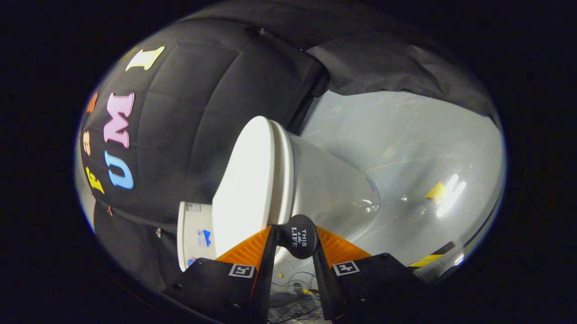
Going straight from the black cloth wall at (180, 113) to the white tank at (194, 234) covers 0.68 m.
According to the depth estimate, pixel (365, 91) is 0.57 m from the camera.
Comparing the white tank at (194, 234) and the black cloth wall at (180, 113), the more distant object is the black cloth wall.
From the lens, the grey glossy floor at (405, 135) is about 0.39 m away.
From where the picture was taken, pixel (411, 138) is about 0.37 m away.
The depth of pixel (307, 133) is 0.81 m.
